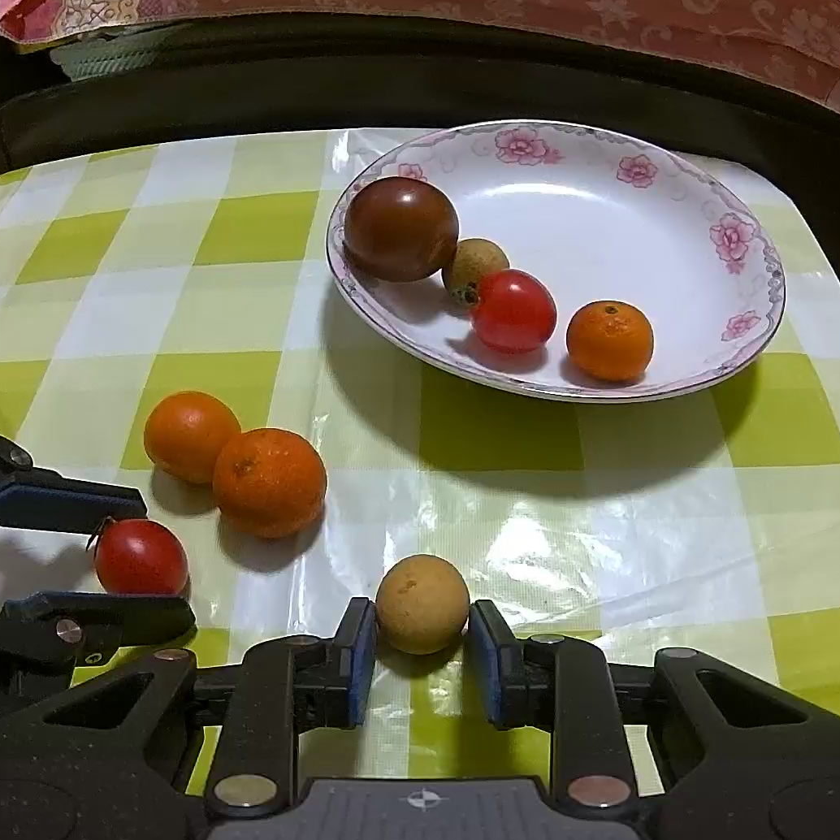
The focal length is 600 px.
Moving rightward in the image from the red cherry tomato @ (515, 314), is the gripper heading away from or toward the small orange @ (271, 479)? -> Away from.
From the camera's view, to catch the small orange @ (271, 479) before it topples sideways into the red cherry tomato @ (515, 314), put the support on its left or right side? -> Right.
